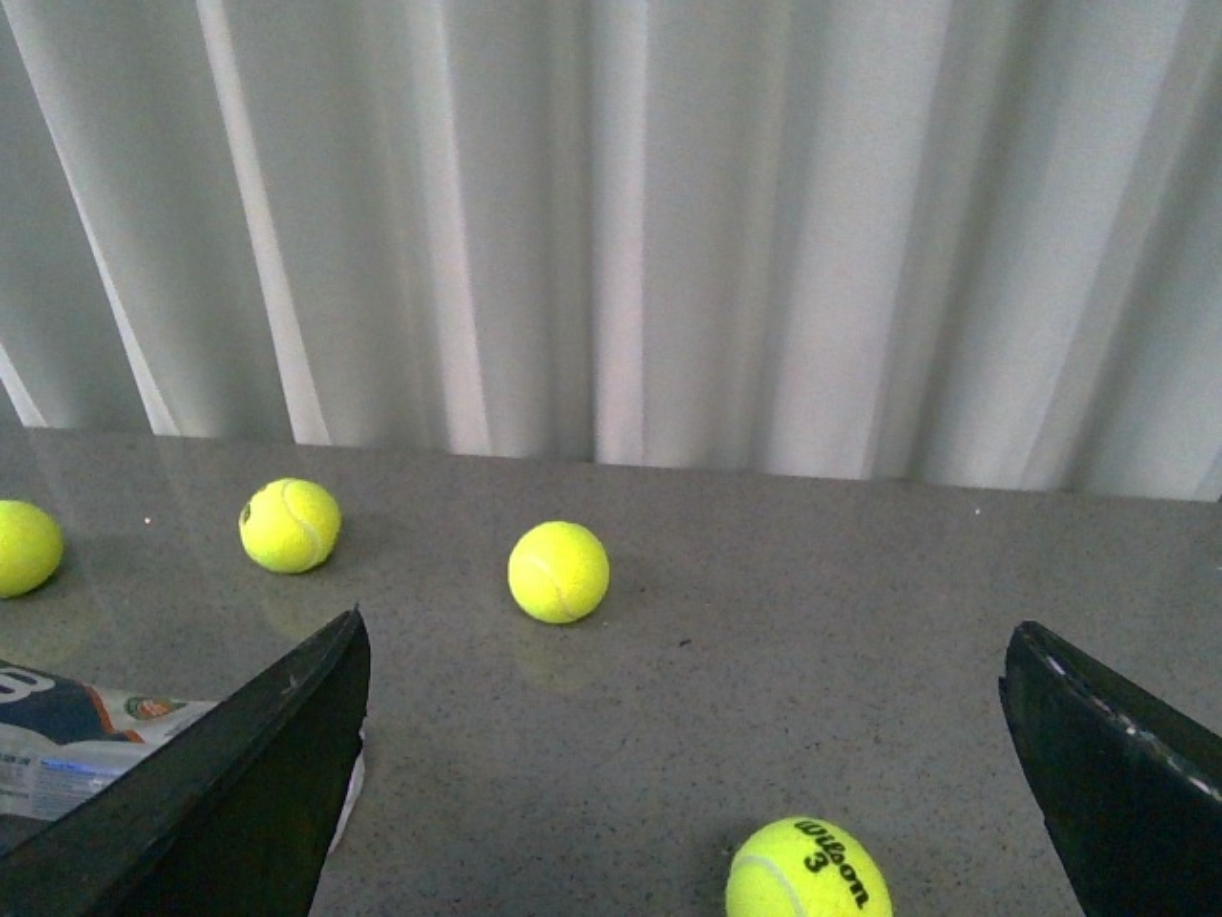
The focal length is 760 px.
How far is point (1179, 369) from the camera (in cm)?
63.3
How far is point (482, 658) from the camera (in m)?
0.498
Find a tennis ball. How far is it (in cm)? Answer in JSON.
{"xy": [799, 868], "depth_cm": 31.1}
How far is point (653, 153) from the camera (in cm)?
56.9
